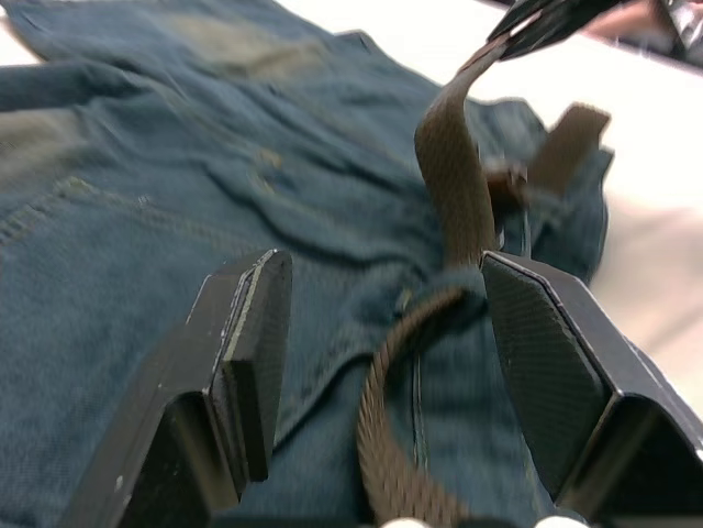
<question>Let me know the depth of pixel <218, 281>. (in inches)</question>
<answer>2.9 inches</answer>
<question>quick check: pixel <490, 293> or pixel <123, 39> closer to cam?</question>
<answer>pixel <490, 293></answer>
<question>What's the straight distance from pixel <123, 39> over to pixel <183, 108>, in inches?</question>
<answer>6.0 inches</answer>
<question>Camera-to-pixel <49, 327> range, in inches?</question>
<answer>6.9 inches</answer>
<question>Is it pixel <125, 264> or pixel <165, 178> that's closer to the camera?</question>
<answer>pixel <125, 264></answer>
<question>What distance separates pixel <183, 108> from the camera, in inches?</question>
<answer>11.8 inches</answer>
